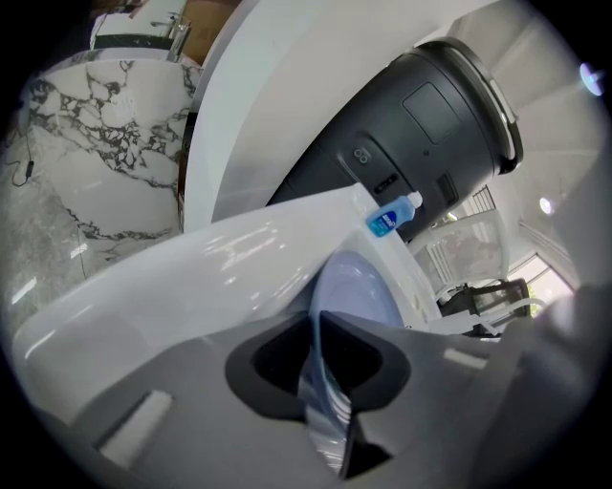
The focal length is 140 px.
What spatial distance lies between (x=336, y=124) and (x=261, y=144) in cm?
25.0

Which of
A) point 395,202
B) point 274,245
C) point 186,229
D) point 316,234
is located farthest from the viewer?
point 186,229

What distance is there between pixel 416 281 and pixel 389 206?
22.0 centimetres

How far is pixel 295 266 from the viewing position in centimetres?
11.1

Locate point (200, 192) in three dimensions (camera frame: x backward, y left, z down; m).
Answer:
(-0.347, 0.309, -0.145)

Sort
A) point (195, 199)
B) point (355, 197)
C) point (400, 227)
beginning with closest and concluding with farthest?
point (355, 197), point (195, 199), point (400, 227)

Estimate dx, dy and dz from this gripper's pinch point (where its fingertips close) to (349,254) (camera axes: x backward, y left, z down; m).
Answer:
(-0.071, -0.046, -0.038)

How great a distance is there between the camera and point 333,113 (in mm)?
295

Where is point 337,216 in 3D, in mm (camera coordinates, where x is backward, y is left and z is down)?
(-186, -39, -35)

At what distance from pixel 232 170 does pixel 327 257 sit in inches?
11.06

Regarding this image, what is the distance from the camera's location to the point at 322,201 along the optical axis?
0.544ft

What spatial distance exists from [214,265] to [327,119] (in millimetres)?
428

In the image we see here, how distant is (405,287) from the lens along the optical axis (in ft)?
0.899

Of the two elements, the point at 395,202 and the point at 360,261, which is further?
the point at 395,202

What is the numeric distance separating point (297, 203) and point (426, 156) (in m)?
0.452

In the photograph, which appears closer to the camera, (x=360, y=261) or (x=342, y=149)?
(x=360, y=261)

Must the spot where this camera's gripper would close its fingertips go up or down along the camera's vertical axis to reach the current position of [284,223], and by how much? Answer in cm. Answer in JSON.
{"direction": "up", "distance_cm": 6.9}

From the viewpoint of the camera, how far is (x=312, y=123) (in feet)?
0.971

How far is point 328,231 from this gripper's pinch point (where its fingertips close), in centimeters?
8.3

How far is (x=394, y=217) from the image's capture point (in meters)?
0.246

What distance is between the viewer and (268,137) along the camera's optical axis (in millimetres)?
256

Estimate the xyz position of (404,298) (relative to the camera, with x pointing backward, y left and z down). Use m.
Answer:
(-0.261, -0.206, 0.119)

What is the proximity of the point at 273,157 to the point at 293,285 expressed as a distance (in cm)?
34.6

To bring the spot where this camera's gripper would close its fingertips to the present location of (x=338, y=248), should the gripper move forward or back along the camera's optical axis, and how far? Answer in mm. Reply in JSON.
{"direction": "forward", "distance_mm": 56}

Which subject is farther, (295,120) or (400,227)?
(400,227)

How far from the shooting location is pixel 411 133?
0.952 ft

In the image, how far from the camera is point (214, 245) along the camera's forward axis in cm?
7.1
